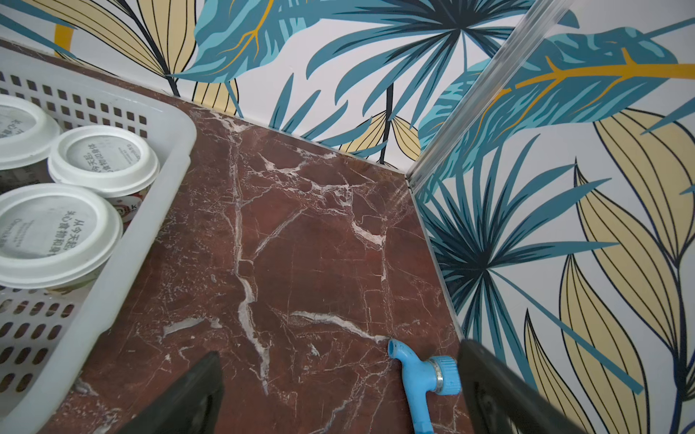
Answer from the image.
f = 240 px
The horizontal offset in the image from the tool tip to the basket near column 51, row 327 is 23.3cm left.
The white lid near column 61, row 228 is positioned to the gripper's left.
Moving straight along its axis, the tool tip reaches the level of the basket after 7.2cm.
Along where the gripper points, the separation between its tips and the white lid near column 61, row 228 is 9.0cm.
